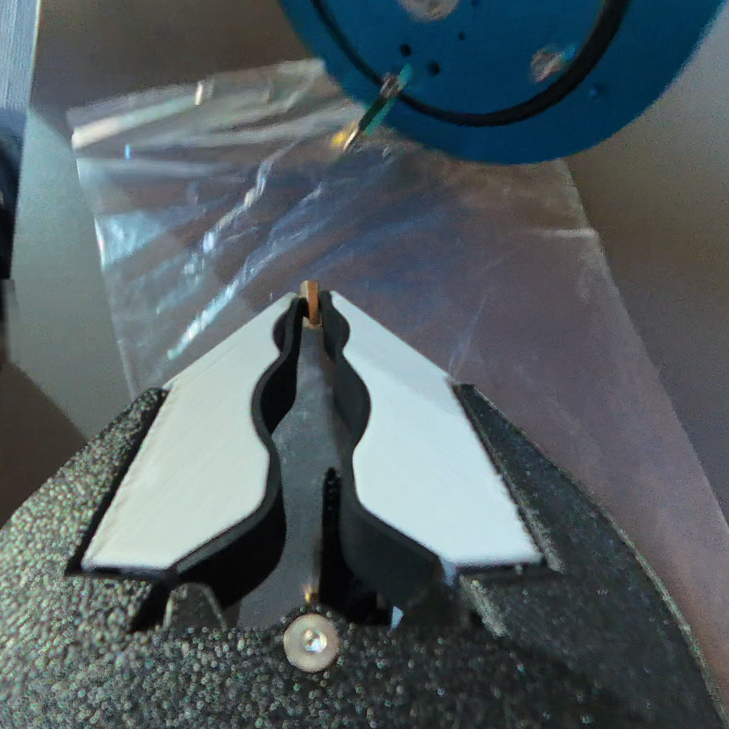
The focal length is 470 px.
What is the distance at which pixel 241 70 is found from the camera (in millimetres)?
173

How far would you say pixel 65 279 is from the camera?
151 millimetres

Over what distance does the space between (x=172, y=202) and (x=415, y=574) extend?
15.0 cm

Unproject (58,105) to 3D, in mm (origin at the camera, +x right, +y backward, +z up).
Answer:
(-117, -160, 98)

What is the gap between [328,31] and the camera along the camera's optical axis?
0.139m

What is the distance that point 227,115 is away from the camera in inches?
6.67

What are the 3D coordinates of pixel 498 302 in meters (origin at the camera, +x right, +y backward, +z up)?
(0.047, -0.174, 0.023)

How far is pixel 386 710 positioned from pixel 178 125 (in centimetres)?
18.7

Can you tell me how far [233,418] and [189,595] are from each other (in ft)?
0.110

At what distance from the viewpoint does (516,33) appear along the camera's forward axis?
108 millimetres

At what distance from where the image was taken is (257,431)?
0.274 ft

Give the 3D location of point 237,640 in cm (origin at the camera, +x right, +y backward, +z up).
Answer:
(-1.5, -5.2, -3.0)

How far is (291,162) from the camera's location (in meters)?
0.170

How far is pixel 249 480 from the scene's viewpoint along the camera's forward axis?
0.244 ft

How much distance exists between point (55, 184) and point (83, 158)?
14 mm

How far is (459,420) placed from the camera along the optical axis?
90 mm
